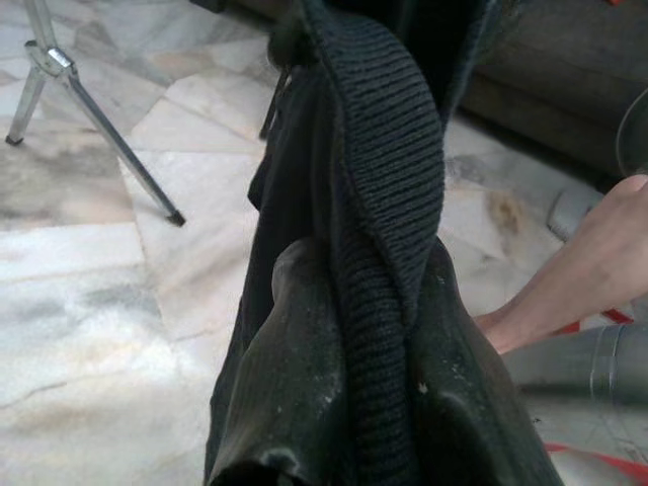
the point at (188,349) depth from viewpoint (inches)	29.0
the point at (598,429) depth from viewpoint (inches)	11.5
the point at (150,120) depth from viewpoint (inches)	40.8
the point at (201,284) depth from viewpoint (inches)	32.1
